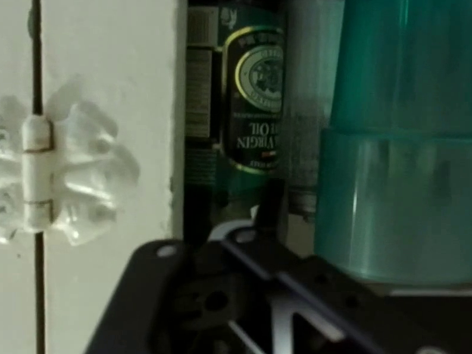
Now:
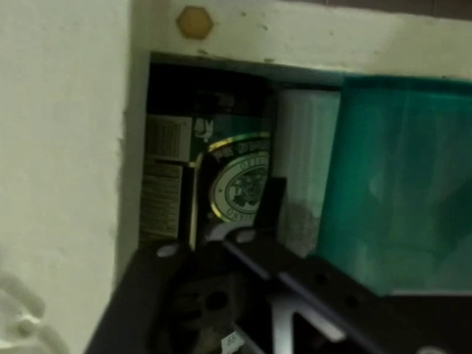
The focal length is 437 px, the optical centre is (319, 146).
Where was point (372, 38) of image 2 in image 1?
out of view
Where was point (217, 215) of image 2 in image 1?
[243, 95]
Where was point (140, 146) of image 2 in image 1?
[185, 5]
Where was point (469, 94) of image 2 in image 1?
out of view
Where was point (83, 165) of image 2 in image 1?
[144, 7]
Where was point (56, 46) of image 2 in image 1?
out of view
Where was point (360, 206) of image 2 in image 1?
[369, 68]
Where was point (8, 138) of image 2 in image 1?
out of view
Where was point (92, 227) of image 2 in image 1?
[154, 60]
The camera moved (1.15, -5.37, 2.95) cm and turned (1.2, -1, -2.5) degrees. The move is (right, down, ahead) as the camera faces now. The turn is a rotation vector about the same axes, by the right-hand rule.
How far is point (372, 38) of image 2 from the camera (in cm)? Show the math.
In image 1: out of view, so can't triangulate
Depth by eye ~ 15.1 cm
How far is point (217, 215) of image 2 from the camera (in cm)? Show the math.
In image 1: (243, 95)
Lens distortion: small
With the camera's turn undone = (243, 95) rotated by (-1.2, 1, 2.5) degrees = (253, 101)
Disparity in y = 101 - 215 = -114 px
Pixels from centre = 101 - 146 = -45 px
Depth = (focal length * move down - pixels from centre * move ahead) / disparity = (437 * (-5.37) - (-45) * 2.95) / (-114) = (-2346.69 - (-132.75)) / (-114) = -2213.94 / (-114) = 19.4 cm
